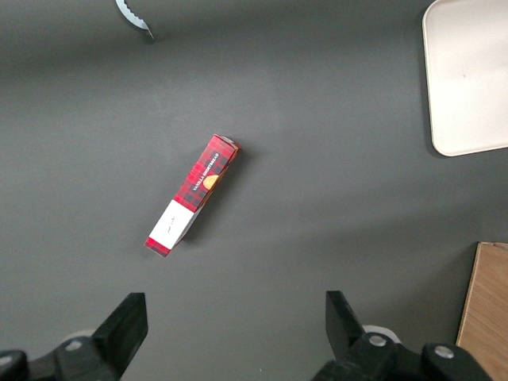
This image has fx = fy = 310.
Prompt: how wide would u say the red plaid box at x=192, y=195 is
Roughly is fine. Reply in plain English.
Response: 0.04 metres, roughly.

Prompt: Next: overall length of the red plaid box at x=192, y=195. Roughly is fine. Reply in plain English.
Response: Maybe 0.21 metres.

